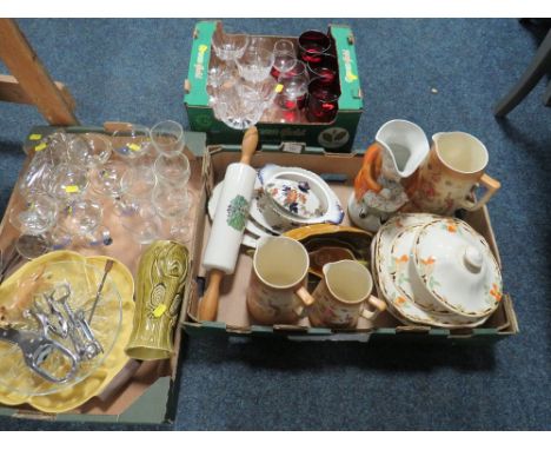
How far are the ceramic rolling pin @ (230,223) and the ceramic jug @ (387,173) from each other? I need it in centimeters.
32.9 cm
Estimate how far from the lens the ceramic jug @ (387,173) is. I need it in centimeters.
110.2 cm
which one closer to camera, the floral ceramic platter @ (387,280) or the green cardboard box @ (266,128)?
the floral ceramic platter
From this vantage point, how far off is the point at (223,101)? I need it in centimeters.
142.5 cm
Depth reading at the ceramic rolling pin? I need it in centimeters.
117.5 cm
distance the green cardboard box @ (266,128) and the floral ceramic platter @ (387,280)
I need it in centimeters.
46.3 cm
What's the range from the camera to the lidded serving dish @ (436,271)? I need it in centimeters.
104.6 cm
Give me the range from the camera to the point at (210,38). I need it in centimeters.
140.2 cm
